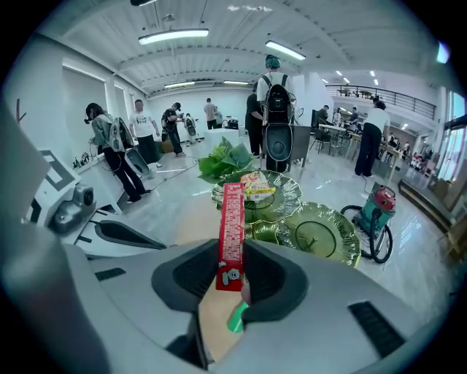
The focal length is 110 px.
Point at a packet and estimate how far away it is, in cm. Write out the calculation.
Pixel: (232, 234)
Opposite edges: (219, 236), (244, 237)
Span in pixels = sqrt((244 - 219)^2 + (237 - 236)^2) = 25 px
Physical span: about 2.6 cm
Distance = focal length * physical span / span in pixels = 110 * 2.6 / 25 = 11.4 cm
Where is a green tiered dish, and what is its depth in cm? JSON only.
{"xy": [289, 197], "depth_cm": 18.0}
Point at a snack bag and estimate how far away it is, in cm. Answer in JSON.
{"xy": [257, 187], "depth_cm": 18.3}
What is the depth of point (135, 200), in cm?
136.2
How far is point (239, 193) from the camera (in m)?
0.13
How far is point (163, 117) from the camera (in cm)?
251.7
